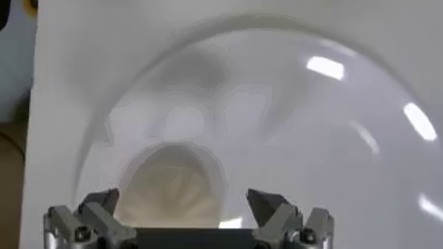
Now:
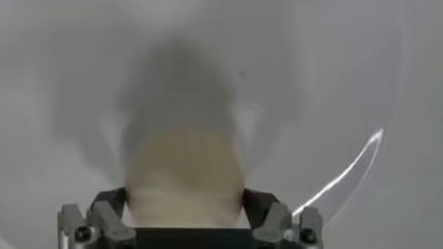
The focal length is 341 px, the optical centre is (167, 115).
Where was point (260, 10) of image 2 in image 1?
[345, 190]
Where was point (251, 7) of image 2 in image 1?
[338, 186]
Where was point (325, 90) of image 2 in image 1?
out of view
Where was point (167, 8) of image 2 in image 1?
[270, 180]
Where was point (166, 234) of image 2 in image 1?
on the gripper
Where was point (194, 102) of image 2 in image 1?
out of view
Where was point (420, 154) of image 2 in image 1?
out of view
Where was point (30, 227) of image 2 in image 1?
out of view
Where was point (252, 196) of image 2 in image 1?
on the gripper
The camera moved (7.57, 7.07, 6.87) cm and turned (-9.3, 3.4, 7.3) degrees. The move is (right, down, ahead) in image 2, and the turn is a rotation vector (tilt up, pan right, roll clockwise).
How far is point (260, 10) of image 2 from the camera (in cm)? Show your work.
Same point in image 1: (345, 190)
Lens distortion: small
Corrected for the turn = (345, 190) rotated by (9.3, -3.4, -7.3) degrees = (322, 112)
Parallax in y = 112 - 10 = 102 px
Pixels from centre = 112 - 115 = -3 px
Depth = (focal length * move down - pixels from centre * move ahead) / parallax = (341 * 7.07 - (-3) * 6.87) / 102 = (2410.87 - (-20.61)) / 102 = 2431.48 / 102 = 23.8 cm
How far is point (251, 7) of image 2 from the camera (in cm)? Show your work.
Same point in image 1: (338, 186)
Lens distortion: small
Corrected for the turn = (338, 186) rotated by (9.3, -3.4, -7.3) degrees = (315, 109)
Parallax in y = 109 - 7 = 102 px
Pixels from centre = 109 - 115 = -6 px
Depth = (focal length * move down - pixels from centre * move ahead) / parallax = (341 * 7.07 - (-6) * 6.87) / 102 = (2410.87 - (-41.22)) / 102 = 2452.09 / 102 = 24.0 cm
